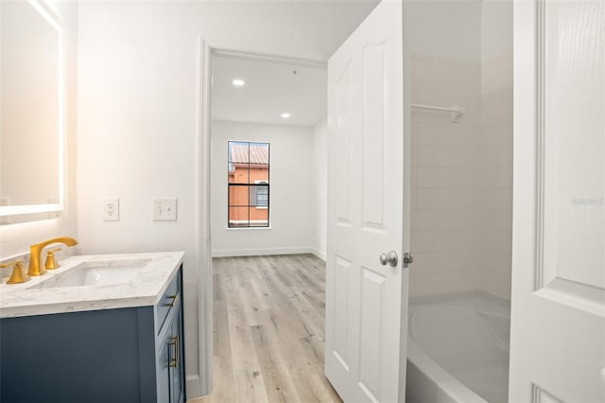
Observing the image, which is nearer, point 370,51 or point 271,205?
point 370,51

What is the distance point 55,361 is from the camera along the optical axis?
2.96 ft

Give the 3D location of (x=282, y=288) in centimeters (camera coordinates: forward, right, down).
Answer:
(402, -26, 113)

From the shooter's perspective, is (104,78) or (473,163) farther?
(473,163)

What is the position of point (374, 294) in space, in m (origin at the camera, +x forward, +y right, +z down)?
(1.44, 0.34, 0.44)

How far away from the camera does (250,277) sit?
178 inches

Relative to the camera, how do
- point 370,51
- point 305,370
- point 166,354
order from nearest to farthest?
point 166,354, point 370,51, point 305,370

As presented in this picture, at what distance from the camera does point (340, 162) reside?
1.79 m

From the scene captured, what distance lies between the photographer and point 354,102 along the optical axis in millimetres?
1622

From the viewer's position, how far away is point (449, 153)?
2156 mm

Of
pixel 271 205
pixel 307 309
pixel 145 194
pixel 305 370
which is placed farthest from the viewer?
pixel 271 205

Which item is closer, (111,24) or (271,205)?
(111,24)

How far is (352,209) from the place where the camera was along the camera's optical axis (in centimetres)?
166

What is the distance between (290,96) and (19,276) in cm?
387

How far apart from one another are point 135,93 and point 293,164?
15.2 feet

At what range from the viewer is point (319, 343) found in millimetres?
2473

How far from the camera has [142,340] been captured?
3.17ft

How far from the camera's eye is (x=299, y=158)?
249 inches

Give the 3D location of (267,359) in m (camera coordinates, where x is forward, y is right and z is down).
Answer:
(2.24, -0.25, 1.15)

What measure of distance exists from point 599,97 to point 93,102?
6.77 feet

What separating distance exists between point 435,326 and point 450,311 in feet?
0.53

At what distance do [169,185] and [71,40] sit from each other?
0.88m

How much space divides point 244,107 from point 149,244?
3.71 meters
